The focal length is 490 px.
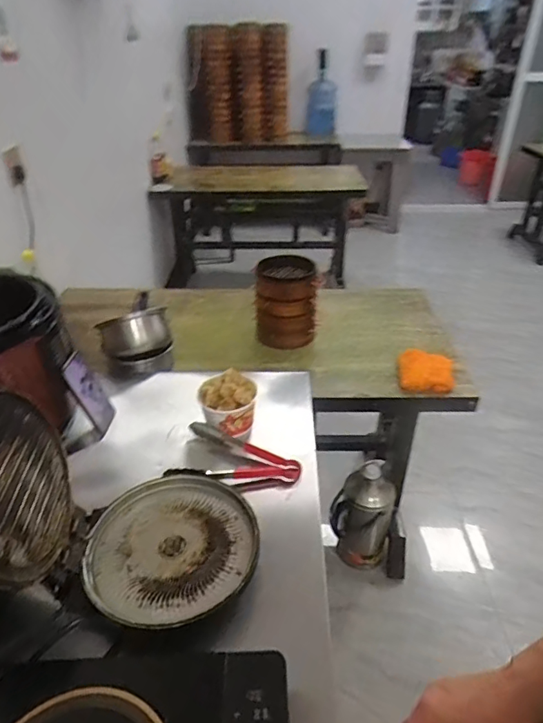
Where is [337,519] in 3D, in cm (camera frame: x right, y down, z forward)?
(21.2, 50.7, 157.3)

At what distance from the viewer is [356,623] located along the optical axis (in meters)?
1.440

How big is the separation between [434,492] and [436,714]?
157.2 centimetres

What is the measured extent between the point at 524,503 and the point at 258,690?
1698 mm

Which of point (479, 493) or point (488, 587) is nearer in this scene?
point (488, 587)

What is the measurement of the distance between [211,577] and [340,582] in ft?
3.315

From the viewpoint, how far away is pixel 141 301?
1.396 metres

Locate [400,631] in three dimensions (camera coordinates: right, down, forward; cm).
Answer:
(37.8, 78.8, 143.5)

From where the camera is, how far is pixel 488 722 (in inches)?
16.45

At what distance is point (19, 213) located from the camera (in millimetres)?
1415

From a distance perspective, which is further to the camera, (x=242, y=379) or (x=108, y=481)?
(x=108, y=481)

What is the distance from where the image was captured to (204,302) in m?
1.649

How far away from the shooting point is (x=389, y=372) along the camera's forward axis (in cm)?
126.4

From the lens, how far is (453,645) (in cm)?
140.6

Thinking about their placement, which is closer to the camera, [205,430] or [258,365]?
[205,430]

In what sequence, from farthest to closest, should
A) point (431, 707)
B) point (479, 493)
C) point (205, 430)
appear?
point (479, 493), point (205, 430), point (431, 707)

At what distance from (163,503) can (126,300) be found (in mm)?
899

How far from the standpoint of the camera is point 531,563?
1683mm

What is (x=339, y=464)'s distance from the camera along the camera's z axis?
176.7 cm

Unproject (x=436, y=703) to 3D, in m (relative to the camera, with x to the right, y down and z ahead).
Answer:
(0.149, 0.310, 0.445)

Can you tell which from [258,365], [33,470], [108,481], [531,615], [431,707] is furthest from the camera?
[531,615]

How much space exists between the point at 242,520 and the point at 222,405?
0.795 ft

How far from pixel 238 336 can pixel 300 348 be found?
0.725 feet
